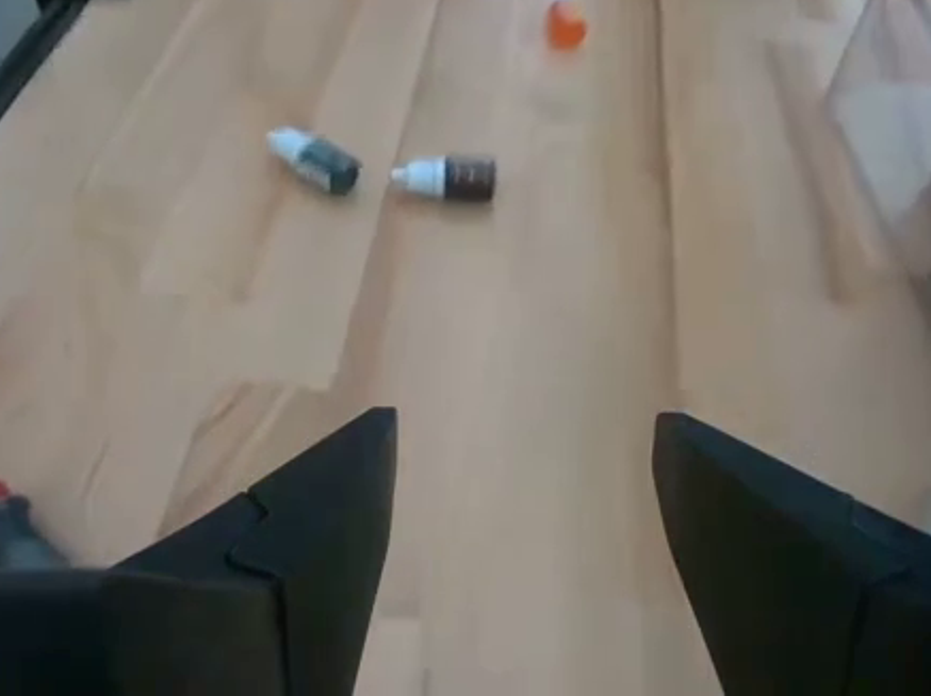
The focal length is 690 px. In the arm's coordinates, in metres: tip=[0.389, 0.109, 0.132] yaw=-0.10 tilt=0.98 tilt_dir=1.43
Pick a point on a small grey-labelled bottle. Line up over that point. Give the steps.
Small grey-labelled bottle: at (320, 162)
Going straight down, the gripper lands at: (478, 627)
Offset right in the picture: about -0.073 m
Offset up in the picture: about 0.192 m
Picture right, in the arm's axes = (cos(yaw), sin(yaw)) = (cos(-0.10), sin(-0.10)) = (0.995, -0.100)
Picture up, in the arm's axes = (-sin(yaw), cos(yaw)) = (0.100, 0.995)
Move = offset right * picture right + offset up * picture up = -0.073 * (0.995, -0.100) + 0.192 * (0.100, 0.995) = (-0.053, 0.198) m
New position = tip + move = (0.389, 0.109) + (-0.053, 0.198) = (0.336, 0.307) m
Length of the move = sqrt((-0.053)^2 + 0.198^2) = 0.205 m
Lined up before moving (within 0.02 m)? 0.205 >= 0.02, so no
